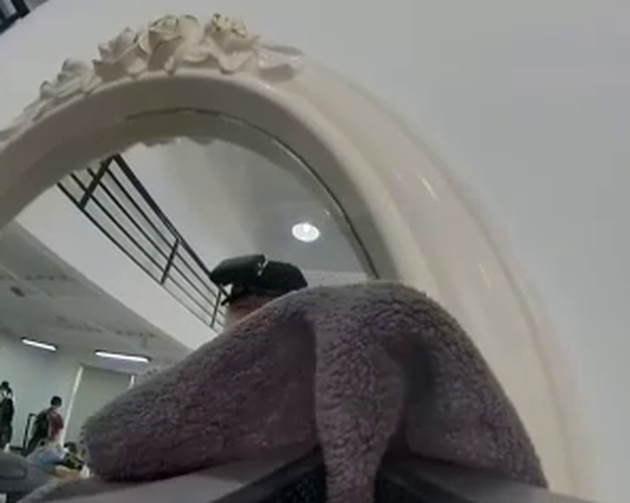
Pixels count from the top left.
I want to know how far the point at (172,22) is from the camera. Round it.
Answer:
Around 23 cm
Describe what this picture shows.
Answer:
A fluffy grey cloth is draped in front of an ornate cream-framed mirror, which reflects a black railing, ceiling lights and a few people in a room.
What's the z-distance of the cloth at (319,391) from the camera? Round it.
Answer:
Around 9 cm
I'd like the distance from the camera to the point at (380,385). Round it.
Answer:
Around 8 cm
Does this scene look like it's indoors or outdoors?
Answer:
Indoors
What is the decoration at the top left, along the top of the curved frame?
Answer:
It is a cluster of sculpted cream-coloured flowers.
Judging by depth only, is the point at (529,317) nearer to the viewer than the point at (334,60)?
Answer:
Yes
